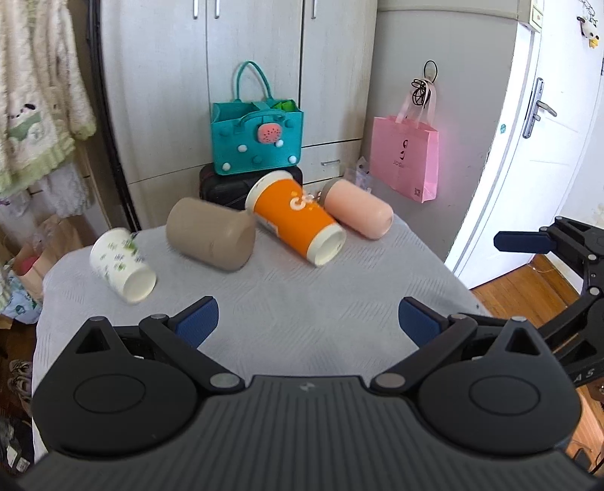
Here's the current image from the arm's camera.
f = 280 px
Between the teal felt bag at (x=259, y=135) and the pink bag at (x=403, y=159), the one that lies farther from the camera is the pink bag.
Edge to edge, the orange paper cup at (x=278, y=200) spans 0.067 m.
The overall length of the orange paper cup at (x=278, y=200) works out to 0.150 m.
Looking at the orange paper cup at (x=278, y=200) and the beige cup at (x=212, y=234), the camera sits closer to the beige cup.
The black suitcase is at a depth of 0.874 m.
